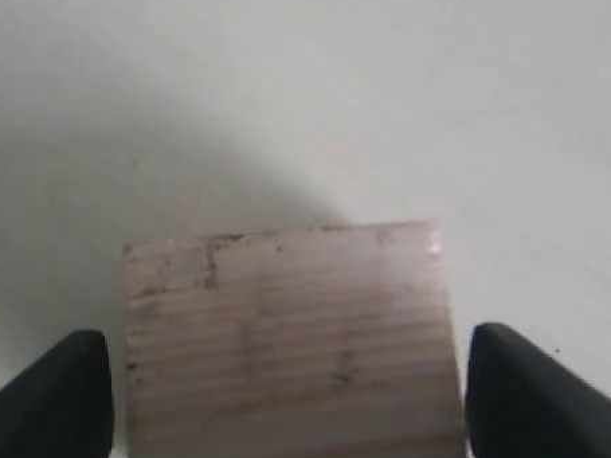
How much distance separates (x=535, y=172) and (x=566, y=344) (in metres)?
0.040

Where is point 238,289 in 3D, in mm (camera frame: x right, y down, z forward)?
(-10, 9, 103)

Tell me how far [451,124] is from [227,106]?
54mm

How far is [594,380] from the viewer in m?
0.157

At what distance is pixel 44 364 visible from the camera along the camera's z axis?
0.315 ft

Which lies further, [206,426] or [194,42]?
[194,42]

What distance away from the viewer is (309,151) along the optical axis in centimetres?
15.7

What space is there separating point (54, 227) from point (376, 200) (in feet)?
0.246

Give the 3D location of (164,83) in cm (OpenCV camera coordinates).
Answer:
(-3.4, -3.5, 15.6)

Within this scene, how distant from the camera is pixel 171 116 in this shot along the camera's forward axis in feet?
0.509

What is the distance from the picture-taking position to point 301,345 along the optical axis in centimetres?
10.3

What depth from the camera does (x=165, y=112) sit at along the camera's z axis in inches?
6.11

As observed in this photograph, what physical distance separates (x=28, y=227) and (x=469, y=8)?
0.118 m

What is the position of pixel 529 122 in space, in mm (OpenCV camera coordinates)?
(54, -26, 162)

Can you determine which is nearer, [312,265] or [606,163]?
[312,265]

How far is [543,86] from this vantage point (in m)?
0.163

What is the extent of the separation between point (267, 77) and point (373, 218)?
42 millimetres

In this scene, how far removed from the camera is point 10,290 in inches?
5.84

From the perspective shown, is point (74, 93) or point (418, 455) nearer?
point (418, 455)

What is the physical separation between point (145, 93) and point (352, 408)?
0.092m

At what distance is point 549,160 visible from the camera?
0.162m
